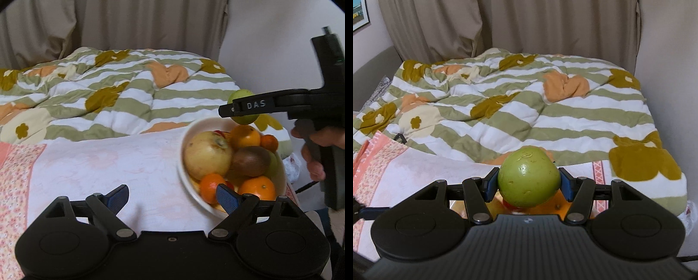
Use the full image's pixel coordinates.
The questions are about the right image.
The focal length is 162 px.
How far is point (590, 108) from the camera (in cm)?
61.1
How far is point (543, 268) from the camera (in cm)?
3.3
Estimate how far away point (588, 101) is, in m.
0.636
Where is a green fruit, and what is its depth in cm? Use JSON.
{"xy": [529, 178], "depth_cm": 10.9}
